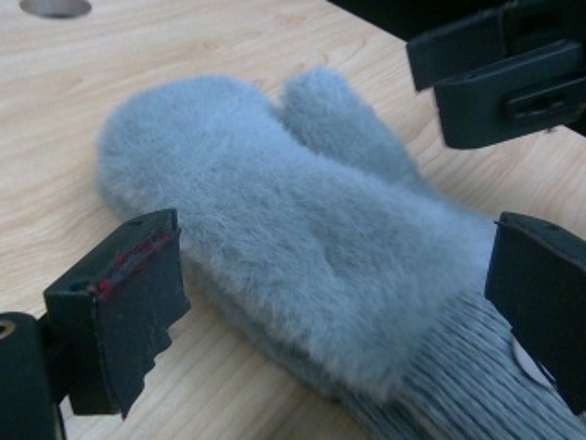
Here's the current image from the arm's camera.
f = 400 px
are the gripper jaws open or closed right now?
Open

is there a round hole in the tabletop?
Yes, top left

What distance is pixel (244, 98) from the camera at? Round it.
17 cm.

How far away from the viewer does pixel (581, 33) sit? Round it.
15 cm.

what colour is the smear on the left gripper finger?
The smear is dark red.

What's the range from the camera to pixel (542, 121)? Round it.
12 cm.

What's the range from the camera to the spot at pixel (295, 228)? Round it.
13 cm.

